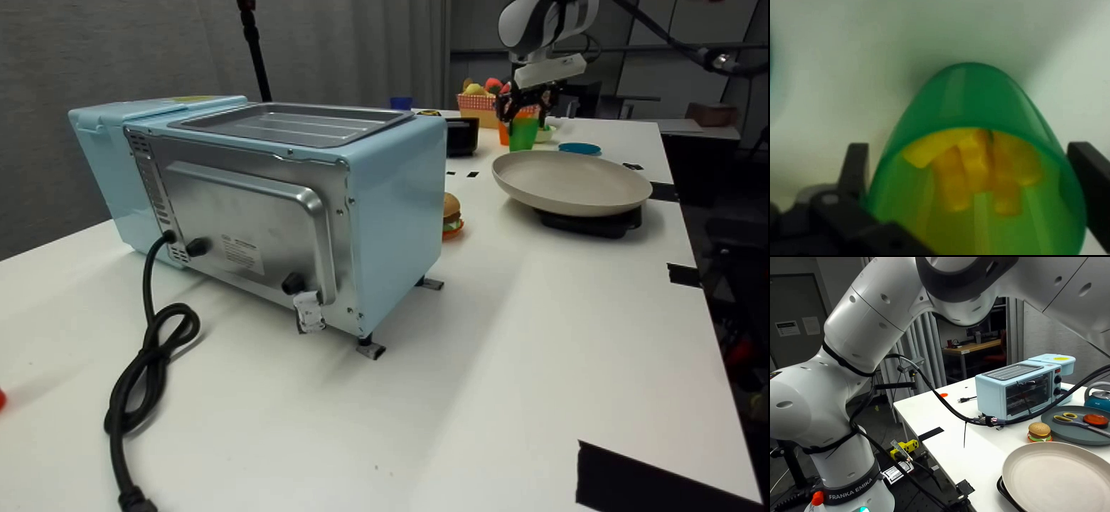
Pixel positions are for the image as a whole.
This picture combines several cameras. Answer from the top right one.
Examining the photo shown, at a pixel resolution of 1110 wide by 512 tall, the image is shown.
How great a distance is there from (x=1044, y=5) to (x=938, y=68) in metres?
0.05

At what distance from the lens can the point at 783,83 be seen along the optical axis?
21.6cm

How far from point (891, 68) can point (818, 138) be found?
5.9cm

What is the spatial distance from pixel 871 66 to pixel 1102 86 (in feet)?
0.34

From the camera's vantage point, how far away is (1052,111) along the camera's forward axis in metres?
0.22

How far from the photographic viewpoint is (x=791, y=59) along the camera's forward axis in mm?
208

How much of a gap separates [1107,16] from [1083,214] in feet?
0.29

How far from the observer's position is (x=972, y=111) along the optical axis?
0.489ft

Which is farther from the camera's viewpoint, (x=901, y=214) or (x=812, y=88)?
(x=812, y=88)

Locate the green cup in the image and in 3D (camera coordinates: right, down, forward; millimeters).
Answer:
(975, 95), at (12, -12, 165)

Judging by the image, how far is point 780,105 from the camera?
224mm

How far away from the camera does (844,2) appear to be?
7.52 inches

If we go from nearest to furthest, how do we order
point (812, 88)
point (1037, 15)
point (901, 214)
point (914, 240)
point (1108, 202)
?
point (914, 240) < point (1108, 202) < point (901, 214) < point (1037, 15) < point (812, 88)

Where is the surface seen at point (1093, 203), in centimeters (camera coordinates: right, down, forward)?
(4.5, 2.3, 14.3)

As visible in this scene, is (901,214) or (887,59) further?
(887,59)

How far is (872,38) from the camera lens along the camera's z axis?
20.0cm

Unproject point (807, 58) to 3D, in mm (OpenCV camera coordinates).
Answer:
(-63, -33, 207)

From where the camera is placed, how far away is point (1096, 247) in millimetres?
267
